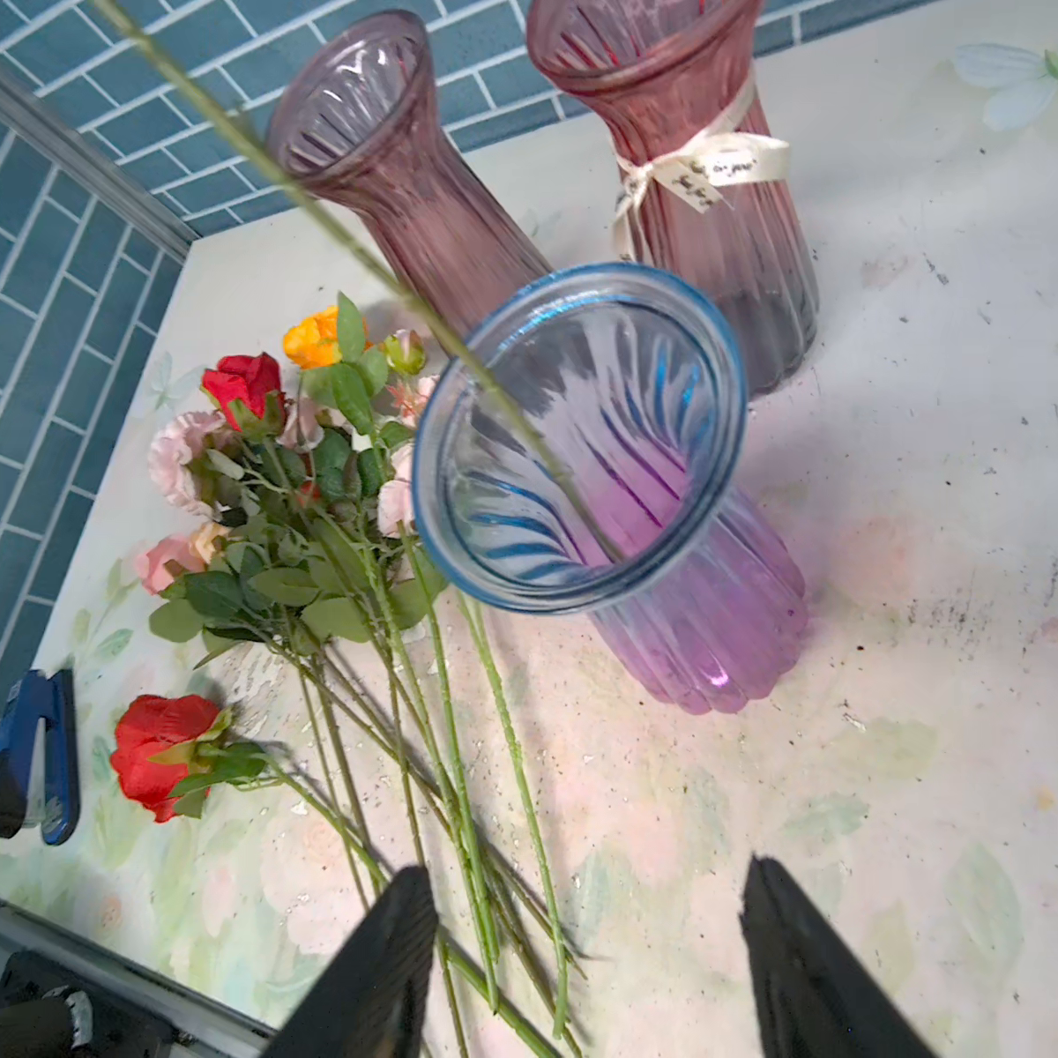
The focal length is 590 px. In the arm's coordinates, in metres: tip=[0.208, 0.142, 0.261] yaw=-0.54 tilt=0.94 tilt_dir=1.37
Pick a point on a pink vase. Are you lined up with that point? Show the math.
Pink vase: at (446, 211)
Going straight down, the gripper lands at: (776, 841)
Gap right in the image: about -0.112 m
Gap up in the image: about 0.291 m
Image right, in the arm's axes = (cos(yaw), sin(yaw)) = (cos(-0.54), sin(-0.54)) = (0.858, -0.514)
Image up, in the arm's axes = (-sin(yaw), cos(yaw)) = (0.514, 0.858)
Move = gap right * image right + gap up * image up = -0.112 * (0.858, -0.514) + 0.291 * (0.514, 0.858) = (0.053, 0.307) m
Target = tip + move = (0.208, 0.142) + (0.053, 0.307) = (0.261, 0.449) m
Distance to move = sqrt(0.053^2 + 0.307^2) = 0.312 m
Lined up (within 0.02 m)? 0.312 >= 0.02, so no
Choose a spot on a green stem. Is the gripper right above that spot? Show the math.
Green stem: at (499, 696)
Going straight down, the gripper lands at: (776, 841)
Gap right in the image: about -0.155 m
Gap up in the image: about 0.077 m
Image right, in the arm's axes = (cos(yaw), sin(yaw)) = (cos(-0.54), sin(-0.54)) = (0.858, -0.514)
Image up, in the arm's axes = (-sin(yaw), cos(yaw)) = (0.514, 0.858)
Move = gap right * image right + gap up * image up = -0.155 * (0.858, -0.514) + 0.077 * (0.514, 0.858) = (-0.093, 0.146) m
Target = tip + move = (0.208, 0.142) + (-0.093, 0.146) = (0.115, 0.288) m
Distance to move = sqrt((-0.093)^2 + 0.146^2) = 0.173 m
Lined up (within 0.02 m)? 0.173 >= 0.02, so no
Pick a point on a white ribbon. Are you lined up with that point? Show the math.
White ribbon: at (722, 156)
Going straight down, the gripper lands at: (776, 841)
Gap right in the image: about 0.031 m (measured parallel to the ground, though from here the point appears left of the landing spot)
Gap up in the image: about 0.233 m
Image right, in the arm's axes = (cos(yaw), sin(yaw)) = (cos(-0.54), sin(-0.54)) = (0.858, -0.514)
Image up, in the arm's axes = (-sin(yaw), cos(yaw)) = (0.514, 0.858)
Move = gap right * image right + gap up * image up = 0.031 * (0.858, -0.514) + 0.233 * (0.514, 0.858) = (0.146, 0.184) m
Target = tip + move = (0.208, 0.142) + (0.146, 0.184) = (0.354, 0.326) m
Distance to move = sqrt(0.146^2 + 0.184^2) = 0.235 m
Lined up (within 0.02 m)? 0.235 >= 0.02, so no
